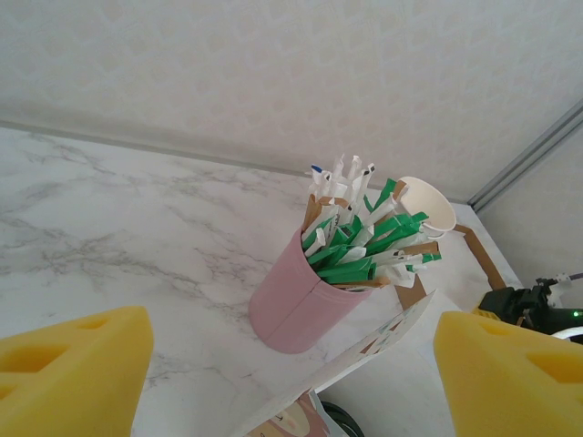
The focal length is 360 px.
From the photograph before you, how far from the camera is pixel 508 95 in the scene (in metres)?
0.673

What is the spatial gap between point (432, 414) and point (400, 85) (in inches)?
20.23

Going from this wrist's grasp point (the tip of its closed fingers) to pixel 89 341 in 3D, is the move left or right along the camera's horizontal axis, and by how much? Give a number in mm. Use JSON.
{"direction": "left", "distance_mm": 42}

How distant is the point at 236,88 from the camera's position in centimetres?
54.3

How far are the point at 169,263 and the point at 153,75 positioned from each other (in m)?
0.268

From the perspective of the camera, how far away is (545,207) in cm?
80.3

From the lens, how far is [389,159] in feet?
2.466

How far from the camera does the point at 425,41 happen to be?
54.4 cm

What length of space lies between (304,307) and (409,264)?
117mm

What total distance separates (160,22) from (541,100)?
71.7 cm

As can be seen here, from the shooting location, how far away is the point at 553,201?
0.789 meters

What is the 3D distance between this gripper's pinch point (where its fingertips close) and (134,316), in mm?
41

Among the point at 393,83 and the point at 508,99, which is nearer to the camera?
the point at 393,83

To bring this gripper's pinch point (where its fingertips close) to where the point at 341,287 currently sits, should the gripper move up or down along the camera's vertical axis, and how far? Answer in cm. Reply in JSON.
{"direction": "down", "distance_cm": 3.5}

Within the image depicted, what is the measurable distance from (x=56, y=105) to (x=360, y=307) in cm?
53.8

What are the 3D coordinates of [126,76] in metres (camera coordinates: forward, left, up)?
(0.494, 0.230, 0.198)

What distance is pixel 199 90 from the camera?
1.752 ft

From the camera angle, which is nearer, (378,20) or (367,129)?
(378,20)

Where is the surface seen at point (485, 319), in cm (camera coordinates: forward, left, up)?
(8.5, -4.7, -2.4)

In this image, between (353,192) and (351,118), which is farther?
(351,118)

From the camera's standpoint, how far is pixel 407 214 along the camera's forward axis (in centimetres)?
35.4

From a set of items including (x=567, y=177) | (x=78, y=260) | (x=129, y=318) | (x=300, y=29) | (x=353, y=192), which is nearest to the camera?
(x=129, y=318)

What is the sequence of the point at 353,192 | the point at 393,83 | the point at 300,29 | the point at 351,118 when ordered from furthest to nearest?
the point at 351,118 → the point at 393,83 → the point at 300,29 → the point at 353,192

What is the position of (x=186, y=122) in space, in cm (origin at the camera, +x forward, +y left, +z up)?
(57.5, 16.8, 15.5)

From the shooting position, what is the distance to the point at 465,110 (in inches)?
26.85

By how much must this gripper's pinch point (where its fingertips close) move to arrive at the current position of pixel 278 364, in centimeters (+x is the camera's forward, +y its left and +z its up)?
(33.6, 1.5, -14.9)

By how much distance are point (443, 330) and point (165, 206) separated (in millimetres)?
477
